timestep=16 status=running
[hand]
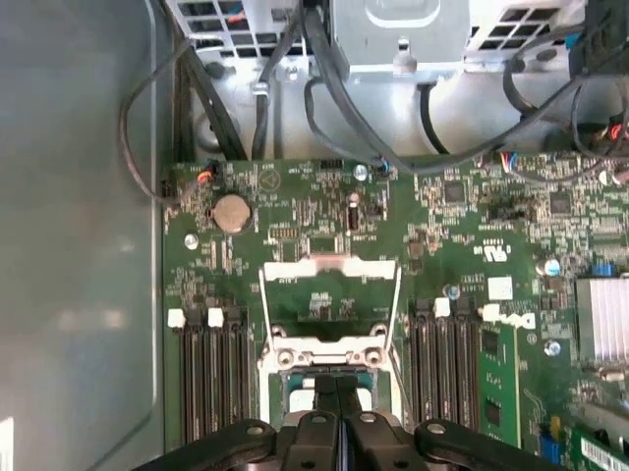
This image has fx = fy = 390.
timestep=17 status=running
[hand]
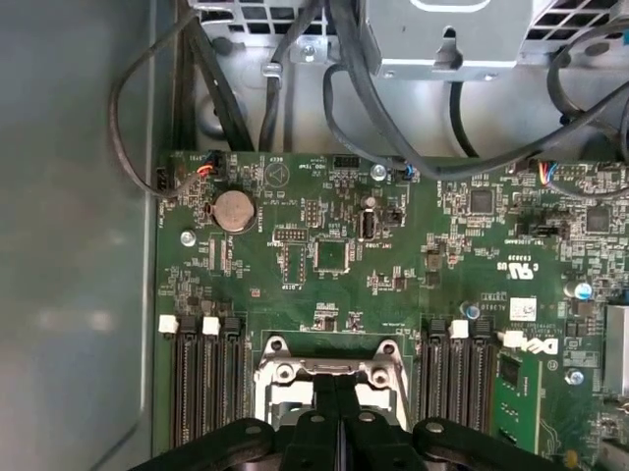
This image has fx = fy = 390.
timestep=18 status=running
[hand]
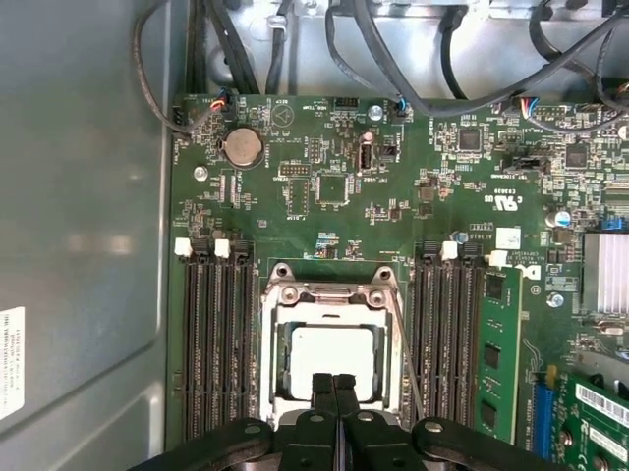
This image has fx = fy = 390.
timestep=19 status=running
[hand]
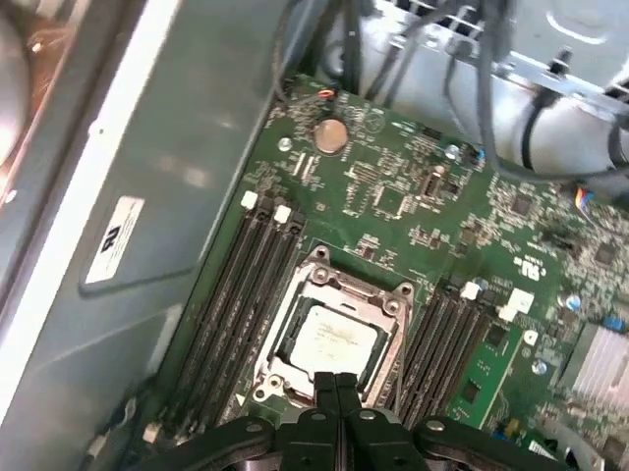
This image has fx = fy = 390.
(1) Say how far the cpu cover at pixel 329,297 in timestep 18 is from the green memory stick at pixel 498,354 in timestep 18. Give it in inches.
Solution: Around 3.4 inches.
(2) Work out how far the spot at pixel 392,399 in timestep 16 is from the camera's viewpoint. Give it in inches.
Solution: Around 8.2 inches.
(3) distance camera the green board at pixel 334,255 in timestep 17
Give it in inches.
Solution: Around 7.7 inches.
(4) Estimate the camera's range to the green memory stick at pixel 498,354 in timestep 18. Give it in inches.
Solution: Around 7.4 inches.
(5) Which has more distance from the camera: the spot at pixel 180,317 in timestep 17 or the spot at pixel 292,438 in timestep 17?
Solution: The spot at pixel 180,317 in timestep 17.
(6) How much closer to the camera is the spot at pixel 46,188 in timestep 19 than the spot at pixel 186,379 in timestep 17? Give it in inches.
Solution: 4.2 inches.
